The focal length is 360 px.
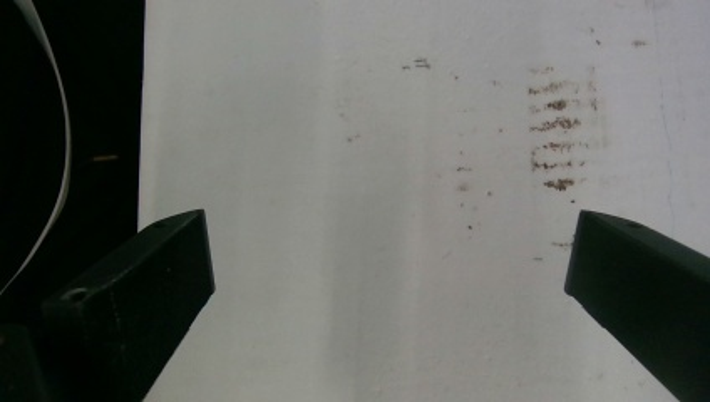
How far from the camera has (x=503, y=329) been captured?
0.652 feet

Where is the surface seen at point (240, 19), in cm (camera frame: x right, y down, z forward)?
(-6.6, -10.7, 21.1)

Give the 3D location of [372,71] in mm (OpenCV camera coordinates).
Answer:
(11, -75, 208)

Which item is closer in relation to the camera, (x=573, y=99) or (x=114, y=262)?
(x=114, y=262)

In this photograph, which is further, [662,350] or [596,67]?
[596,67]

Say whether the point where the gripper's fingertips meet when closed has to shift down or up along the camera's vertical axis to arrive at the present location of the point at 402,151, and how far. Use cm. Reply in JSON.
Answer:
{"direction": "up", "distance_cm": 3.7}

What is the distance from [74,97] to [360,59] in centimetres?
24.9

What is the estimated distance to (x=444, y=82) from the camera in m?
0.207

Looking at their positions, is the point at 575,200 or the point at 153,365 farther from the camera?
the point at 575,200

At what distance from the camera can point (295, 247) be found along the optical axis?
20.3 centimetres

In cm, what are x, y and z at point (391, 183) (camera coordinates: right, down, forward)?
(2.1, -1.0, 20.4)

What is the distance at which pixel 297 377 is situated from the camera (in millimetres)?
199

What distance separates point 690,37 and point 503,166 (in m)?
0.130

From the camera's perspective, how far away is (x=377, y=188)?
204 millimetres

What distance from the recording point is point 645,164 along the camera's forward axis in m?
0.202

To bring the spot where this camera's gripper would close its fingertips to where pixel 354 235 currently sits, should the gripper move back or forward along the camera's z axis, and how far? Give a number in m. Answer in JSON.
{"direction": "forward", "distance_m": 0.091}

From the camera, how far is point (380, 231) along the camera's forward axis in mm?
203

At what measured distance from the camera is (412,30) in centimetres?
20.8

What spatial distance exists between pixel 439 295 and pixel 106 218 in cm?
27.3

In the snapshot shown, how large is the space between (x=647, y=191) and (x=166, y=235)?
0.239 m

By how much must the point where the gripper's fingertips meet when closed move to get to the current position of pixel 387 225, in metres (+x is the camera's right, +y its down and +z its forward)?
(0.010, 0.005, 0.091)

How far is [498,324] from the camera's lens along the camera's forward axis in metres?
0.199

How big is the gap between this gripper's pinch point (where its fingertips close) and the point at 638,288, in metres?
0.063

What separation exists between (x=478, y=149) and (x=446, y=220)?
0.044 metres

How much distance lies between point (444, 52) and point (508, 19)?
42 millimetres
